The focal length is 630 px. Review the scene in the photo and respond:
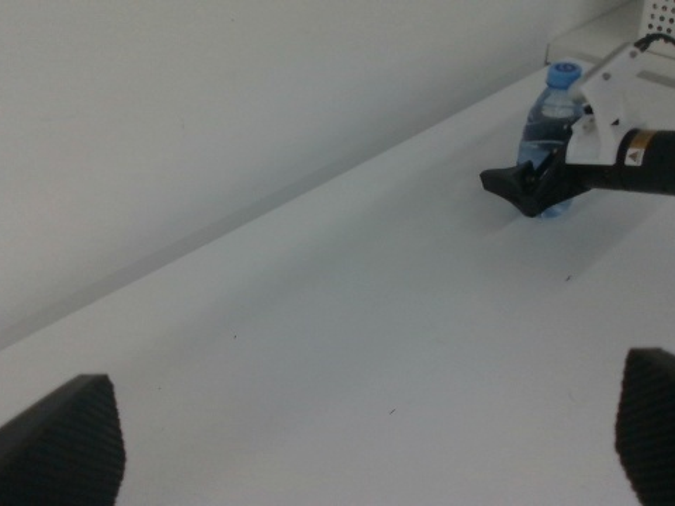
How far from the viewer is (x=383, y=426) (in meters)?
0.501

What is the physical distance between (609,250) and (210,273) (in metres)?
0.397

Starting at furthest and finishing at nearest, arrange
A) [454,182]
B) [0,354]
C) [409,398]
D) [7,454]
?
[454,182] → [0,354] → [409,398] → [7,454]

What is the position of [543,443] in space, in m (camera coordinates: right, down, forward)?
(0.155, 0.143, 0.477)

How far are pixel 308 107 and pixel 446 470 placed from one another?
45.3 centimetres

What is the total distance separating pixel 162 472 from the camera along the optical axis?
0.486 meters

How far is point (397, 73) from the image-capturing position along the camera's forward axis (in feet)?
2.688

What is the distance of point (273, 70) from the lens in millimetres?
698

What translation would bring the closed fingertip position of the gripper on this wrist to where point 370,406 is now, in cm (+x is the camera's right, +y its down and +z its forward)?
(2.1, 9.6, 39.6)

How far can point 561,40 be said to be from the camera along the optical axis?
97.9 centimetres

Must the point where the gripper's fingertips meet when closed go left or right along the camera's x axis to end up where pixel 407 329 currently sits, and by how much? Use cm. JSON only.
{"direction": "right", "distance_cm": 5.7}

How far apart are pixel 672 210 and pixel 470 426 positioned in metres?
0.351

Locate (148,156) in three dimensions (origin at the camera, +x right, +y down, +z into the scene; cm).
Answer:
(-19.3, -9.9, 65.7)

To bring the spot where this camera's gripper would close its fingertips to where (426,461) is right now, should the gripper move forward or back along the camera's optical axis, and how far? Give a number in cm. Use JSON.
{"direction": "forward", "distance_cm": 35.7}

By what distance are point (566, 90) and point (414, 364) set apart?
313 millimetres

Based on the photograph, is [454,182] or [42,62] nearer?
[42,62]

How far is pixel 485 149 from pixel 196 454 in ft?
1.607

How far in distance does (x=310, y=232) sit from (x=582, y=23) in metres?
0.647

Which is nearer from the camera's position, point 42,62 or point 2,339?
point 42,62

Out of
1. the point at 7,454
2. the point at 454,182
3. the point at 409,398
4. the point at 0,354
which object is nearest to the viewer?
the point at 7,454

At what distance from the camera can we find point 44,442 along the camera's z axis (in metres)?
0.094

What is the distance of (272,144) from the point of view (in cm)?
74.9

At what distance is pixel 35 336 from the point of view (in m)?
0.598

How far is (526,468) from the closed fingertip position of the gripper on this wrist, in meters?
0.392

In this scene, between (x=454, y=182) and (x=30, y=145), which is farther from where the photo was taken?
(x=454, y=182)

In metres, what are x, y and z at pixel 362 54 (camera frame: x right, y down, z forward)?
(0.030, -0.239, 0.765)

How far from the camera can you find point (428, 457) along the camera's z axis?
0.479m
